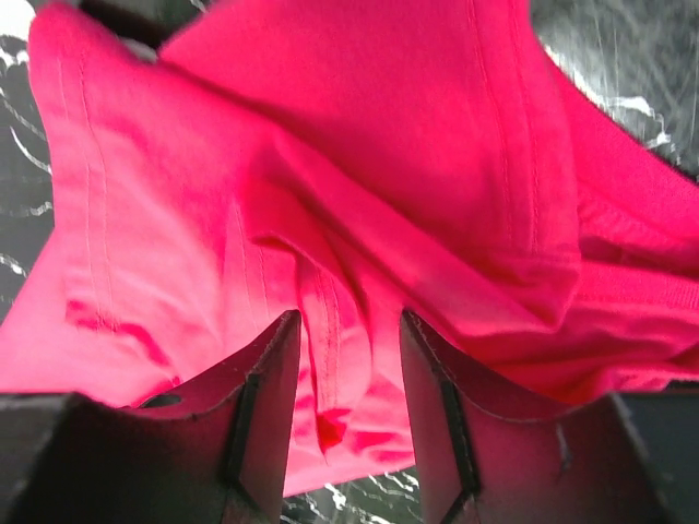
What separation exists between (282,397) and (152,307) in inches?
4.75

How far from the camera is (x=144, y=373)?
0.795 feet

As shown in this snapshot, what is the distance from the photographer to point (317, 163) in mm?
131

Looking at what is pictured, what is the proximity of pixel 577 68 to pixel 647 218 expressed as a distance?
52mm

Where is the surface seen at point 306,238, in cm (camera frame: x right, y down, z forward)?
(-1.5, -0.9, 13.5)

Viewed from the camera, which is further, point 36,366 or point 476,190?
point 36,366

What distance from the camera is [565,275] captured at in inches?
5.07

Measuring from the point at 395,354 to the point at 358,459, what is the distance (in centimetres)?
9.4

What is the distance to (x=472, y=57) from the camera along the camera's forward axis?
0.109 meters

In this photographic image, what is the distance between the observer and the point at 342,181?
0.436ft

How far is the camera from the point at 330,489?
0.305 meters

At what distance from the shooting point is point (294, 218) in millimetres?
132

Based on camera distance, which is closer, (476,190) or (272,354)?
(272,354)

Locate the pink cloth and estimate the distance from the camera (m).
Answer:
[328,197], 0.133 m

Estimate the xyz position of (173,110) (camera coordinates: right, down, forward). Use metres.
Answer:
(-0.055, -0.048, 0.130)

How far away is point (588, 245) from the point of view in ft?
0.452

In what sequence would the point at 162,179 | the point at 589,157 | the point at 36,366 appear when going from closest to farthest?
1. the point at 589,157
2. the point at 162,179
3. the point at 36,366

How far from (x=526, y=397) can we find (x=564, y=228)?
2.70 inches
